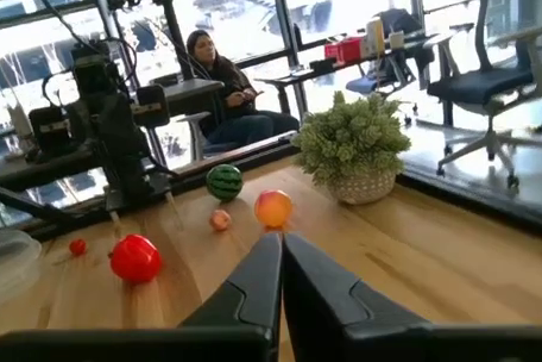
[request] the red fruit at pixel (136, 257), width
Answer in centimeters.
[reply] 6
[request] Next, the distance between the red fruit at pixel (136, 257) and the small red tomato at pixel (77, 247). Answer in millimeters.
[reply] 199
